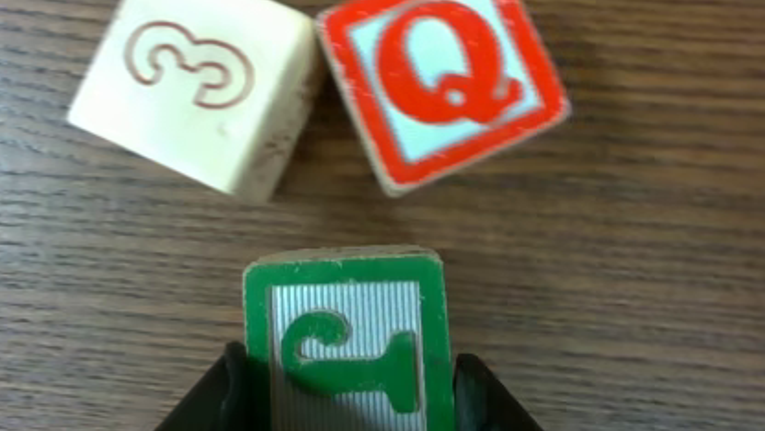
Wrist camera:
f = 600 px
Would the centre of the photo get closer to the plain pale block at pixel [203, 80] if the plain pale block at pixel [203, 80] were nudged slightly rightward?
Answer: yes
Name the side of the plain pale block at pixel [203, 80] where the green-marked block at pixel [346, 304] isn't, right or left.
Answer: left
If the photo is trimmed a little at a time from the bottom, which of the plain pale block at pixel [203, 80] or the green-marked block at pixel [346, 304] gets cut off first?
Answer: the green-marked block
